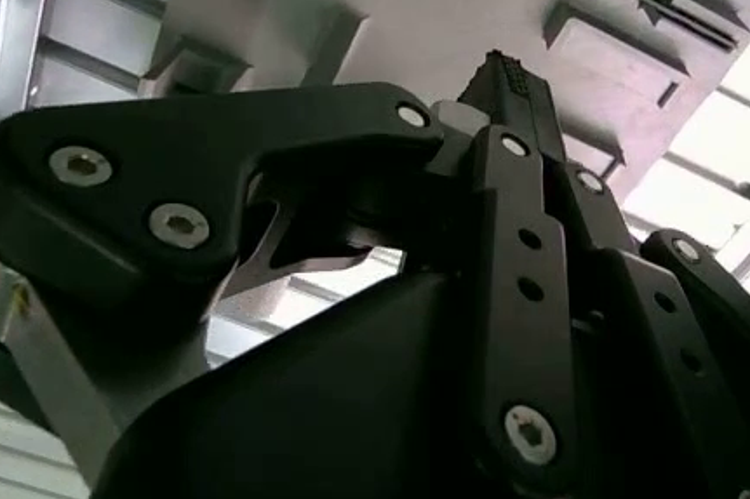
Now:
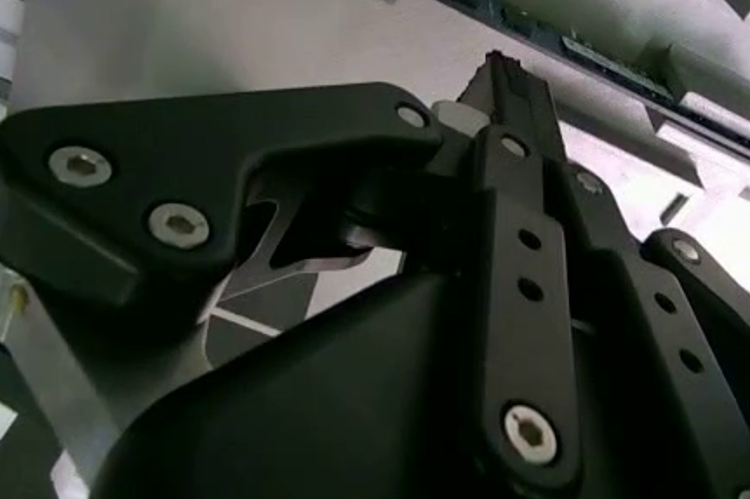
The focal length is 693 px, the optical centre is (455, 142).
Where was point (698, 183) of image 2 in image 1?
[685, 70]
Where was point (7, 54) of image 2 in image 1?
out of view
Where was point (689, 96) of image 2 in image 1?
out of view
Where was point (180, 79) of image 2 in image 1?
out of view
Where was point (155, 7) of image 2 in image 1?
out of view
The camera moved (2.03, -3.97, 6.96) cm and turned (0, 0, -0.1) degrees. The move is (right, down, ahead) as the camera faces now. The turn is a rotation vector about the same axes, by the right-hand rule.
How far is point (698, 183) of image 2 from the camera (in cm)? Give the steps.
Same point in image 1: (685, 70)
Lens distortion: small
With the camera's turn undone = (685, 70) rotated by (0, 0, 0.1) degrees = (685, 70)
Disparity in y = 70 - 183 = -113 px
Pixels from centre = 70 - 142 = -72 px
Depth = (focal length * move down - pixels from centre * move ahead) / disparity = (693 * (-3.97) - (-72) * 6.96) / (-113) = (-2751.21 - (-501.12)) / (-113) = -2250.09 / (-113) = 19.9 cm
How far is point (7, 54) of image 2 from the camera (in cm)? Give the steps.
Same point in image 1: out of view, so can't triangulate
Depth: about 21.1 cm
